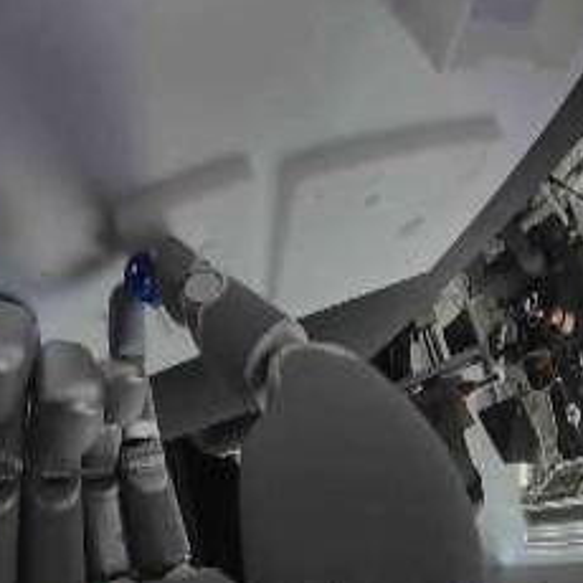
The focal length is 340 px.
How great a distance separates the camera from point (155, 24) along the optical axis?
7.4 cm

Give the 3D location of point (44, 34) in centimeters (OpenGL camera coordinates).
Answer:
(-5.3, 5.3, -6.0)

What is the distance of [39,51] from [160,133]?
0.042 meters

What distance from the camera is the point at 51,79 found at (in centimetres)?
6.8

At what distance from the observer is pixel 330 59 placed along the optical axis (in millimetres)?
105

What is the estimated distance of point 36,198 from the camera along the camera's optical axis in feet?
0.293

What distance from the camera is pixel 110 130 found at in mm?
88

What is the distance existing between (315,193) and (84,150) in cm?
8.7

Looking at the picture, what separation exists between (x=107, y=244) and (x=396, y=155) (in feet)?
0.393

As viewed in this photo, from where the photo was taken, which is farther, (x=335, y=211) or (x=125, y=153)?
(x=335, y=211)

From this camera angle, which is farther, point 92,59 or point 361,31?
point 361,31

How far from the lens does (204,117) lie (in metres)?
0.102

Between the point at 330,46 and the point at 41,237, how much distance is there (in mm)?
110

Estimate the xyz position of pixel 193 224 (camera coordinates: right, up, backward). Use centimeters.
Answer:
(-3.5, 2.0, -12.2)

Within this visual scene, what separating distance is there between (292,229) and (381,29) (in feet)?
0.253

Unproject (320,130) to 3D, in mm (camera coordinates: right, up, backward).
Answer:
(12, 48, -127)

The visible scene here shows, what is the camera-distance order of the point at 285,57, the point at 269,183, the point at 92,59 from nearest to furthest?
the point at 92,59
the point at 285,57
the point at 269,183

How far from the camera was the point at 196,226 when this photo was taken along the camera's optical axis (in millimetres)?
124

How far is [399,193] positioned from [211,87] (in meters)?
0.103

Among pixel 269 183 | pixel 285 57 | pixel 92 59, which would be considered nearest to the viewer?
pixel 92 59

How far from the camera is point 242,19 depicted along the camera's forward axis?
84mm

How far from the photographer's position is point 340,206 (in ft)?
0.512
